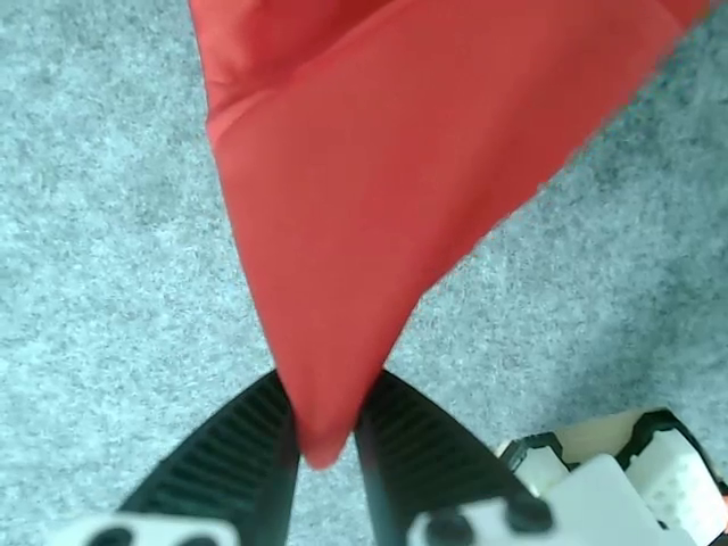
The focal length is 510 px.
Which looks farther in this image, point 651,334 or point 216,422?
point 651,334

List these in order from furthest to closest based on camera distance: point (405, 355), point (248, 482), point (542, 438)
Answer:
point (542, 438), point (405, 355), point (248, 482)

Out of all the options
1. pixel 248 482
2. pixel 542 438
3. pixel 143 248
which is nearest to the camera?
pixel 248 482

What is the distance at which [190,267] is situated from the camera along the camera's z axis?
0.572 feet

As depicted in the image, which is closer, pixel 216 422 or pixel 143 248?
pixel 216 422

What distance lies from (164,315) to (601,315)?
0.160 m

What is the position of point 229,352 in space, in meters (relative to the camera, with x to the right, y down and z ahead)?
(-0.049, 0.029, 0.190)

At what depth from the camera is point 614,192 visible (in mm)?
172

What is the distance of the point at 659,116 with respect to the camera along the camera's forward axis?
16.2cm

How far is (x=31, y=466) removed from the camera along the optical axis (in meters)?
0.208

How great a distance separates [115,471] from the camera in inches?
8.35

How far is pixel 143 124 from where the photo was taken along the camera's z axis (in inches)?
6.04

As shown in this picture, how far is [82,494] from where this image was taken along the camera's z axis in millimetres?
216

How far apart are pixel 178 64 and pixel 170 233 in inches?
2.06

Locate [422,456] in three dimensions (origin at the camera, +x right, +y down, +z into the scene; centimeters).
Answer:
(1.1, 3.3, 9.4)

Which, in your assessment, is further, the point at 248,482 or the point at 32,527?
the point at 32,527

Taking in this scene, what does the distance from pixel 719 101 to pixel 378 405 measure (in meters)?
0.145

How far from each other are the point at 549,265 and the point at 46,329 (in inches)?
7.06

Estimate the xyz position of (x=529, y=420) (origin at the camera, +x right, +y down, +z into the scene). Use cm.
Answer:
(6.8, 5.9, 21.0)

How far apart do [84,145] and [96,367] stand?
0.270ft

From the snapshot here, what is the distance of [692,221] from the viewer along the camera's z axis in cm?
17.9

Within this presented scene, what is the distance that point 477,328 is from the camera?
0.191 meters

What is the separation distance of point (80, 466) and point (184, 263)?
10.5cm
